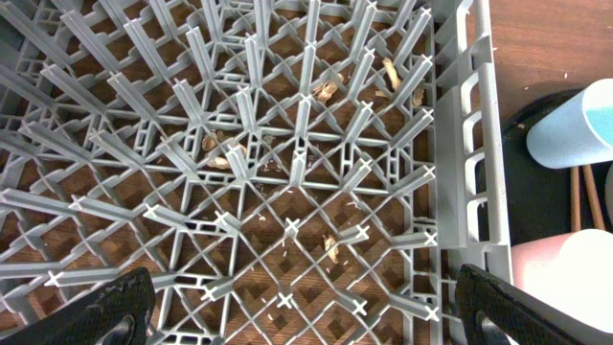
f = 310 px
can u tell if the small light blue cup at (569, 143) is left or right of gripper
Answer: right
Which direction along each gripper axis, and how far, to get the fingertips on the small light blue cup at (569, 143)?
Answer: right 0.264 metres, down 0.037 metres and forward 0.221 metres
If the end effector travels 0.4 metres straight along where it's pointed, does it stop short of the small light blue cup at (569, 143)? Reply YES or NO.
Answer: NO
